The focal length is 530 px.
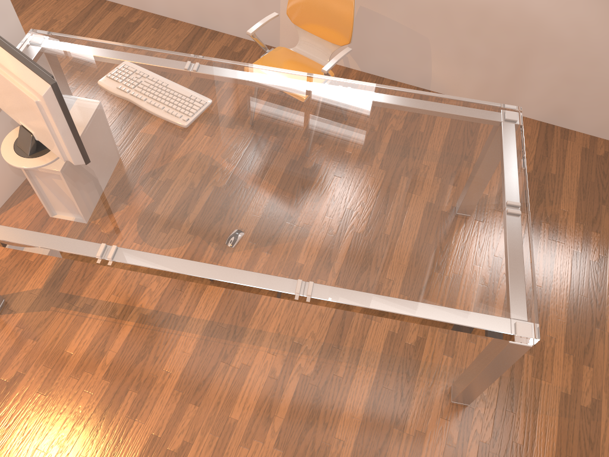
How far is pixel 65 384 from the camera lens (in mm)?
2263

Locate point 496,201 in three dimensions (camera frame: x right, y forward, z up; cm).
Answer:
(72, 199, 10)

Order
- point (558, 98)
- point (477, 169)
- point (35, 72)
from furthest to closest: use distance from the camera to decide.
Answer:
point (558, 98), point (477, 169), point (35, 72)

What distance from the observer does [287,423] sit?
2219 mm

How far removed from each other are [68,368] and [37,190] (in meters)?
0.85

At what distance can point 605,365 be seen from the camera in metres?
2.44

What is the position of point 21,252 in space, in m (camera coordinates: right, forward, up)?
(-1.40, 2.61, -0.12)

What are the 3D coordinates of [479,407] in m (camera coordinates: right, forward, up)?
(0.76, 2.30, -0.78)

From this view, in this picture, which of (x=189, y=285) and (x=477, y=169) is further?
(x=189, y=285)

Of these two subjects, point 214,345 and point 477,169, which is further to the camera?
point 214,345

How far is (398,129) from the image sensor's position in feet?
7.14

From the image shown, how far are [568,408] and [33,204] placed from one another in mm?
2336

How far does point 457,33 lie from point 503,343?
2002 mm

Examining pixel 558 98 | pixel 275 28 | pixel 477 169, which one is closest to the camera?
pixel 477 169

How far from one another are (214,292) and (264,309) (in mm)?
258

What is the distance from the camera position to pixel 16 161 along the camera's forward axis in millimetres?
1963

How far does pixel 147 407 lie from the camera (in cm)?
223

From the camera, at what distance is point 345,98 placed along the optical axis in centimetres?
226

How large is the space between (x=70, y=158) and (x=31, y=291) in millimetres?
941

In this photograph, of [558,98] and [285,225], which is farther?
[558,98]

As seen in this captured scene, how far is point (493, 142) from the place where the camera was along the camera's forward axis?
85.1 inches

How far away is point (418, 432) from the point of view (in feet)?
7.30

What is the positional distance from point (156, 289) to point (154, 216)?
0.77 m
